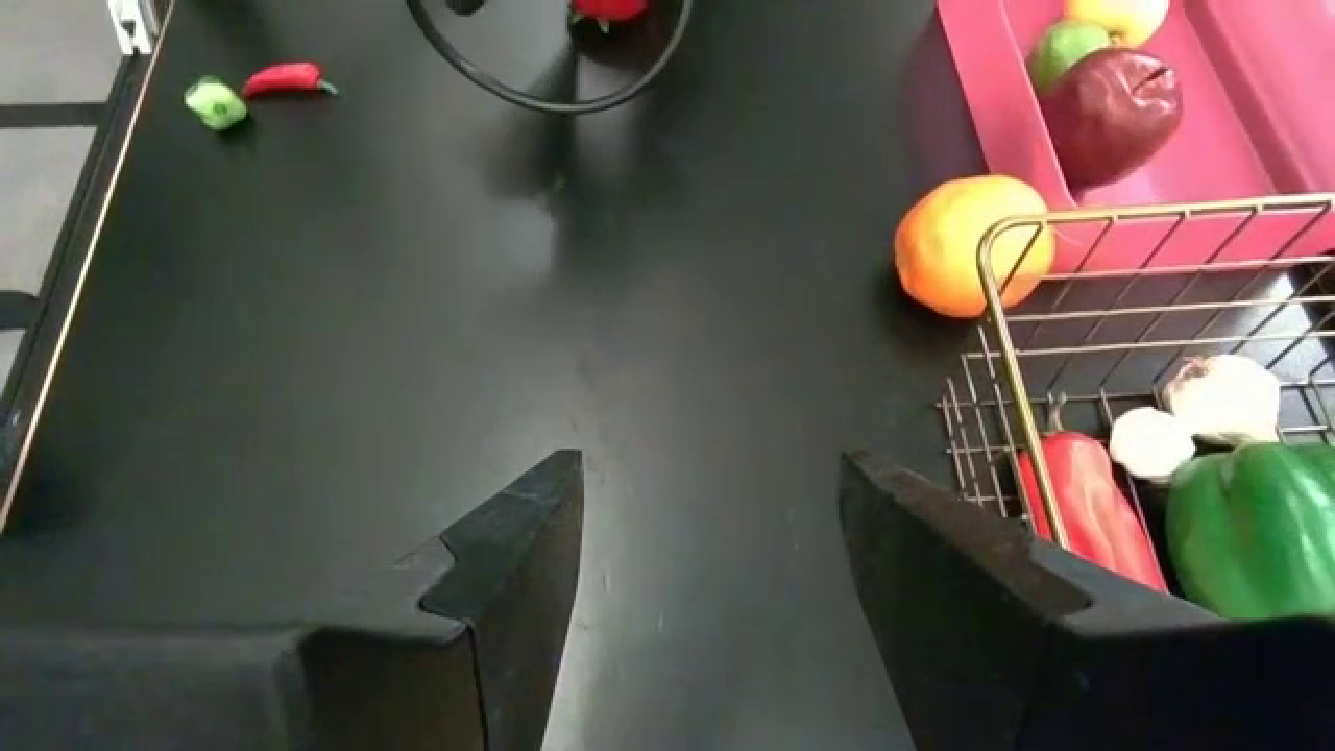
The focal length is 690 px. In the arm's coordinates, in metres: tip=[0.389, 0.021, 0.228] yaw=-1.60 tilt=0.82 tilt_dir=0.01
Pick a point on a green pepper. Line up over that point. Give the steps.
Green pepper: pixel (1254, 493)
Where the gripper would land: (706, 631)
Gap right in the image ≈ 0.226 m
Gap up in the image ≈ 0.047 m
Image right, in the arm's axes = (cos(yaw), sin(yaw)) = (cos(-1.60), sin(-1.60)) = (-0.029, -1.000)
Image up, in the arm's axes = (-sin(yaw), cos(yaw)) = (1.000, -0.029)
Move = gap right · image right + gap up · image up = 0.226 · (-0.029, -1.000) + 0.047 · (1.000, -0.029) = (0.040, -0.227) m
Goal = tip + move = (0.389, 0.021) + (0.040, -0.227) = (0.429, -0.206) m
Length of the move = √(0.040² + (-0.227)²) = 0.230 m
Lined up before the move (within 0.02 m)? 0.230 ≥ 0.02, so no
